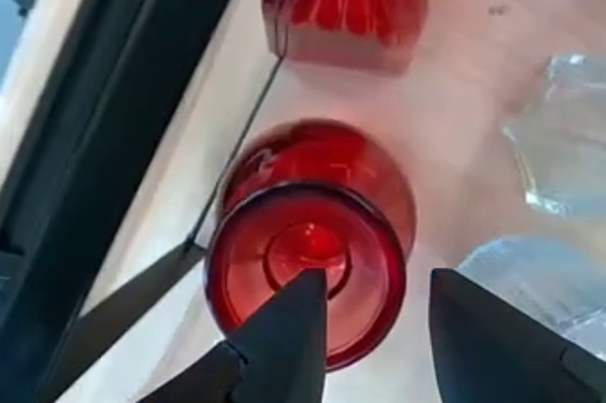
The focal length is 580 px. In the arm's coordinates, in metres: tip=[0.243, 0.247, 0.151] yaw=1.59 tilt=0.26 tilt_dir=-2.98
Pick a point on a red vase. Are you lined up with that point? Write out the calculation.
Red vase: at (319, 213)
Where the gripper would land: (383, 279)
Error right in the picture ≈ -0.013 m
Error up in the picture ≈ 0.013 m
Picture right, in the arm's axes = (cos(yaw), sin(yaw)) = (cos(1.59), sin(1.59)) = (-0.019, 1.000)
Picture up, in the arm's axes = (-sin(yaw), cos(yaw)) = (-1.000, -0.019)
Move = error right × picture right + error up × picture up = -0.013 × (-0.019, 1.000) + 0.013 × (-1.000, -0.019) = (-0.013, -0.013) m
Goal = tip + move = (0.243, 0.247) + (-0.013, -0.013) = (0.230, 0.234) m
Length of the move = √((-0.013)² + (-0.013)²) = 0.018 m
Lined up (within 0.02 m)? 0.018 < 0.02, so yes
